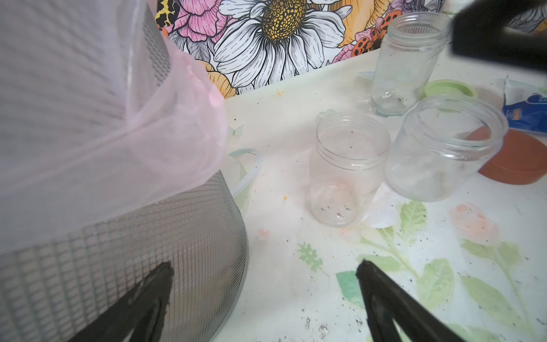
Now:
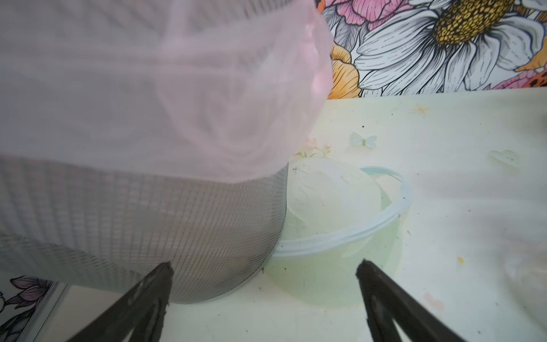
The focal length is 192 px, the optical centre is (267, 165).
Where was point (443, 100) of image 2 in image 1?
[296, 81]
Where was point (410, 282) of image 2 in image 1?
[250, 225]
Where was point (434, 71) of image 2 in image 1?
[283, 61]
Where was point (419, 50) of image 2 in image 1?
[262, 49]
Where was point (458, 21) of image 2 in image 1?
[277, 23]
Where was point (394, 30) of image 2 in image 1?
[234, 38]
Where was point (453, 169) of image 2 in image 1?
[293, 134]
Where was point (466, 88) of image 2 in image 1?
[313, 67]
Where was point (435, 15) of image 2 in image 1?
[258, 22]
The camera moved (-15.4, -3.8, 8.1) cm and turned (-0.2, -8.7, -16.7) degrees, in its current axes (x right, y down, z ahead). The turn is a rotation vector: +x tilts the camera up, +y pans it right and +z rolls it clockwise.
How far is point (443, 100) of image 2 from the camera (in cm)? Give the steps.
Match in image 1: (296, 81)
Lens distortion: small, but non-square pixels can throw off triangulation
Depth ≈ 38.5 cm
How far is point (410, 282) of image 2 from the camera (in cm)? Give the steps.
Match in image 1: (250, 225)
Lens distortion: small, but non-square pixels can throw off triangulation
Depth ≈ 20.0 cm
